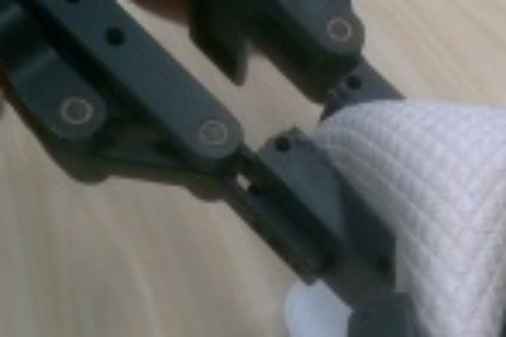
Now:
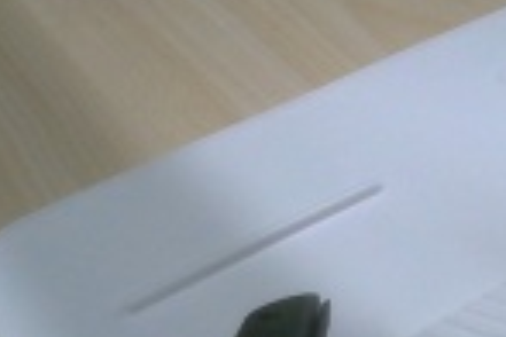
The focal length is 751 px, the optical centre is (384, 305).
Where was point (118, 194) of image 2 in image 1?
hidden
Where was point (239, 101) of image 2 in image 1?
hidden
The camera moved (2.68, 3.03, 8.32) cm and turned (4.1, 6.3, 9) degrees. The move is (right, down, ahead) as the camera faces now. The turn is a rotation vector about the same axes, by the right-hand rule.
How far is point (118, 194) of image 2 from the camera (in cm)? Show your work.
In image 1: hidden, so can't triangulate
Estimated depth ~ 15.9 cm
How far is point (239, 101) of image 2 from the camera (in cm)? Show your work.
In image 1: hidden, so can't triangulate
Estimated depth ~ 19.9 cm
